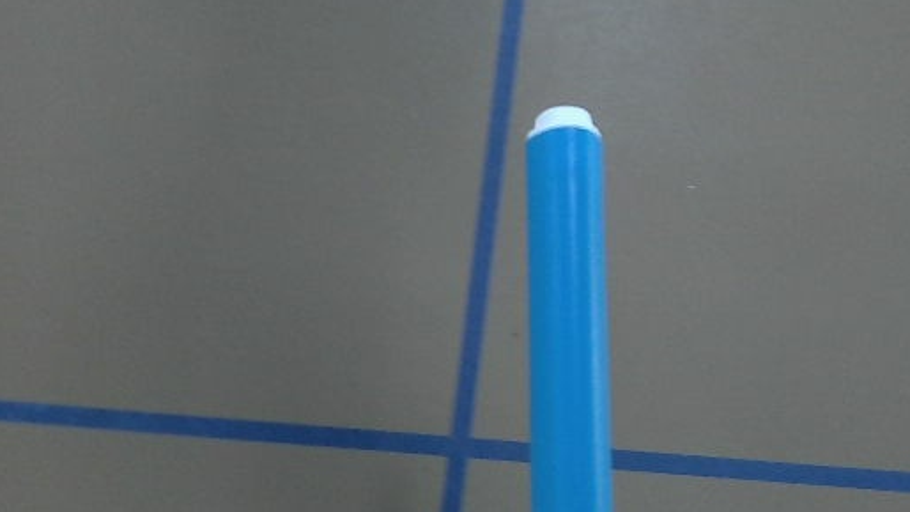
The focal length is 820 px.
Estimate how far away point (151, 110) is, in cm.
40.1
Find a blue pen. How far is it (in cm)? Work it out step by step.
Pixel: (570, 461)
Endpoints: (531, 404), (608, 403)
Size in the image = sqrt((608 - 531)^2 + (404 - 403)^2) = 77 px
Actual size ≈ 1.3 cm
Distance from the camera = focal length * actual size / size in the image = 820 * 1.3 / 77 = 13.8 cm
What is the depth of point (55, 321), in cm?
39.1
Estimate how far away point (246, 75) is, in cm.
40.4
